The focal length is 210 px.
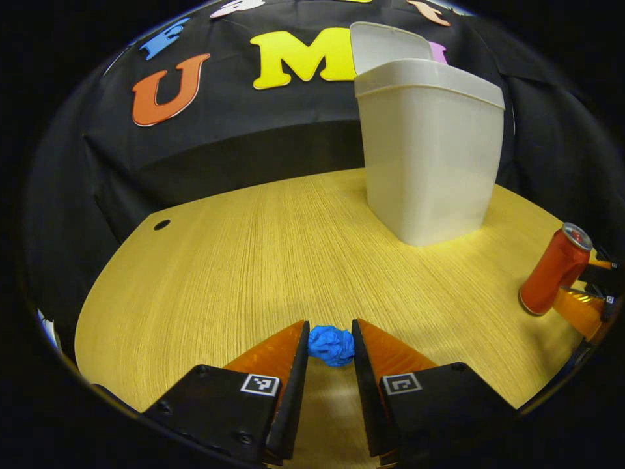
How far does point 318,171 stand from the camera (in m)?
0.57

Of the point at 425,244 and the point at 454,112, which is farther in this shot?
the point at 425,244

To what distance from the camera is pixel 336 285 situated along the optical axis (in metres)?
0.21

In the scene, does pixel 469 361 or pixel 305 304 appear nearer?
pixel 469 361

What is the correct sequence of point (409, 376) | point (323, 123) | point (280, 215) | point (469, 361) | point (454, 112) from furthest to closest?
point (323, 123) → point (280, 215) → point (454, 112) → point (469, 361) → point (409, 376)

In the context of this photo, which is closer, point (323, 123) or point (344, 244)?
point (344, 244)

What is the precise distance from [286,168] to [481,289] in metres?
0.54

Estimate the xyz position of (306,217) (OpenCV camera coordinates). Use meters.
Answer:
(-0.010, -0.034, 0.358)

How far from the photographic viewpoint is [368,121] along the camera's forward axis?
0.24 meters

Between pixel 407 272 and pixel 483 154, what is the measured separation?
0.623ft

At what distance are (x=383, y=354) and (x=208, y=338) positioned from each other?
16.8 centimetres

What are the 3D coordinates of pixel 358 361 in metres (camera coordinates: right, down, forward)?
(0.023, 0.079, 0.092)

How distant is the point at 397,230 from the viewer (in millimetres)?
268

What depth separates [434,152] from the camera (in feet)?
0.56

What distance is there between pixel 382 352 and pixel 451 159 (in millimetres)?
213

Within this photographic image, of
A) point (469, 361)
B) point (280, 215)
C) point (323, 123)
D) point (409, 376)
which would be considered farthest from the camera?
point (323, 123)

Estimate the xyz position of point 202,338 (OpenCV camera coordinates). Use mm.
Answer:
(-116, 118, 166)

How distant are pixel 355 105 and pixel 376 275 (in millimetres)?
529

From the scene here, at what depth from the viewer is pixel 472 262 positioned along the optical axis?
8.25 inches

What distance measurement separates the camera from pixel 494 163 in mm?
174

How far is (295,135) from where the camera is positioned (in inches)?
19.53

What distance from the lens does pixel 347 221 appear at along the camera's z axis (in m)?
0.33

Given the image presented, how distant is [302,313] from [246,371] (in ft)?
0.37
